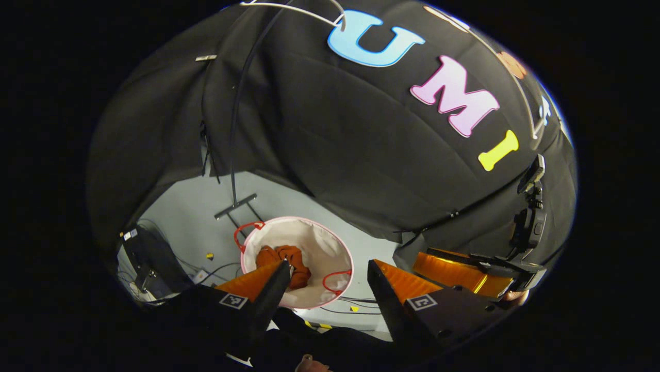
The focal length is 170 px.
<question>What depth would a depth sensor at the camera report for point column 284, row 175?</question>
<answer>about 107.0 cm</answer>
<question>I want to know how far point column 252, row 206 is from the camera.</question>
<answer>about 102.6 cm</answer>
<question>If I'm looking through this camera, how far away is point column 413, row 174?</question>
<answer>about 74.9 cm</answer>
